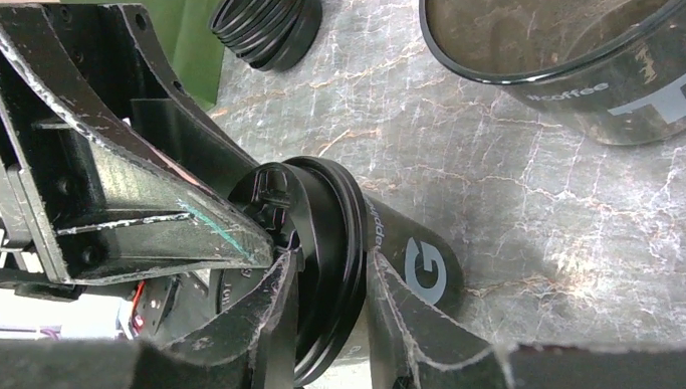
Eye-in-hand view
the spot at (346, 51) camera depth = 34.0cm
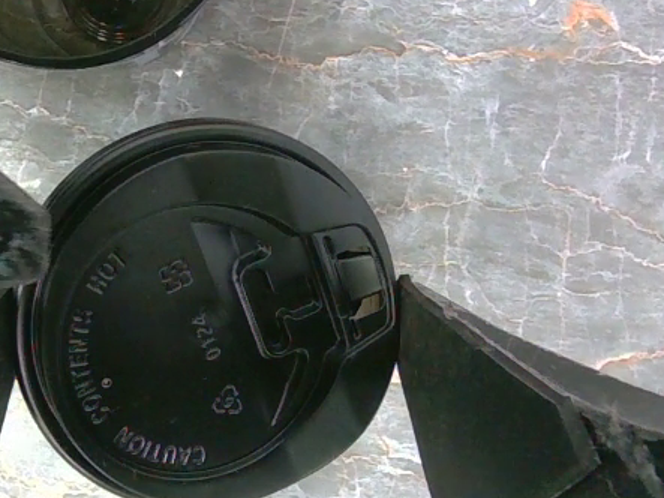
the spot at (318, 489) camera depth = 26.4cm
